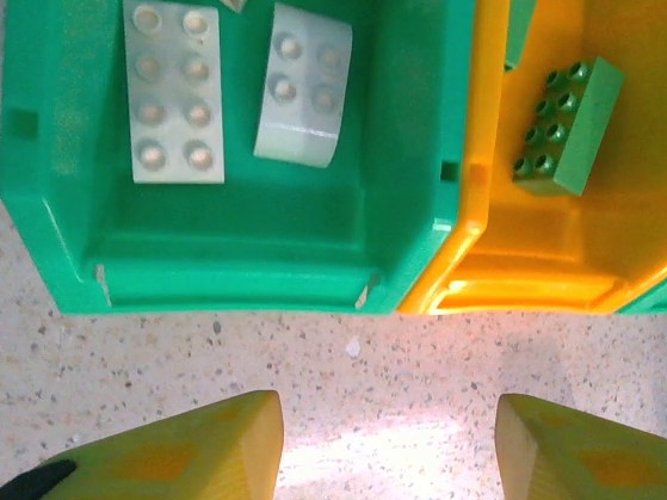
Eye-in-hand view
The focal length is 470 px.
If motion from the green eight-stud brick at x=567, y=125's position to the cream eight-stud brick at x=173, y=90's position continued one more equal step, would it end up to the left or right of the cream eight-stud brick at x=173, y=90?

Left.

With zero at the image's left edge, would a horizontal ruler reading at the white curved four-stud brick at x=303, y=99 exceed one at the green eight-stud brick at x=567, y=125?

No.

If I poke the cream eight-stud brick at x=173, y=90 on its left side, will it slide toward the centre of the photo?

Yes.

